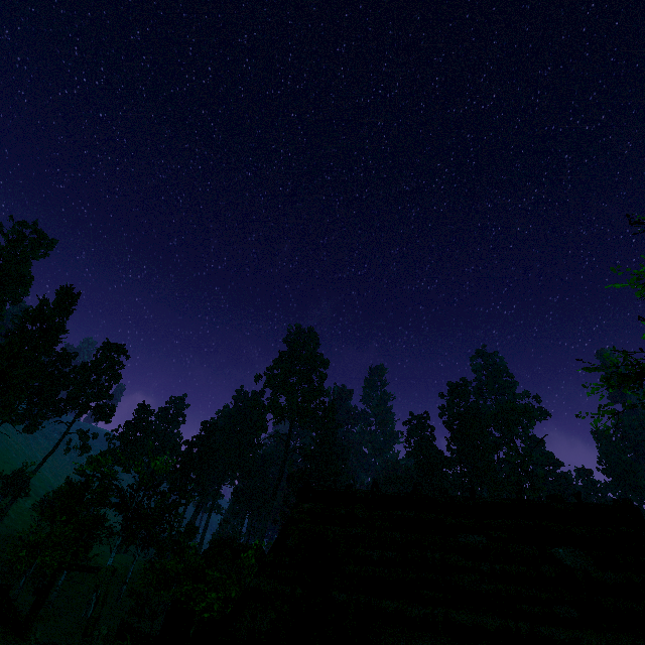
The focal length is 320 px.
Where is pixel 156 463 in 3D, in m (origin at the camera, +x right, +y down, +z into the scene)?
(-17.98, 15.24, 34.97)

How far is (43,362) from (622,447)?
11570 centimetres

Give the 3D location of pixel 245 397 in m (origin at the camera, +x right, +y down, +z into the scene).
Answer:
(-18.44, 17.96, 77.12)

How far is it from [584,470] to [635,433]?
622 inches

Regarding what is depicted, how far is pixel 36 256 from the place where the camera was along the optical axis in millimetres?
60344

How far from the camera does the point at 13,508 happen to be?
5438 centimetres

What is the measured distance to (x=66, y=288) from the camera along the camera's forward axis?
5441 centimetres

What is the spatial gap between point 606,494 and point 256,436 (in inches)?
3182

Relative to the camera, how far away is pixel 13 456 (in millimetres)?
74625

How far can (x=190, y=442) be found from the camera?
62000 millimetres

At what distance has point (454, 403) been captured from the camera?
70625mm

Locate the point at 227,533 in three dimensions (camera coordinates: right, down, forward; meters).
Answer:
(-23.18, 51.39, 78.50)

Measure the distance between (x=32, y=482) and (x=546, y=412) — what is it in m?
110

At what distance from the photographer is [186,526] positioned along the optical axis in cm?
4106

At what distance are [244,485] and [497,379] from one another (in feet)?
202

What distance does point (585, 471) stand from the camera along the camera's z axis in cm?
7831

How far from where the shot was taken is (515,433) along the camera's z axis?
7050 centimetres
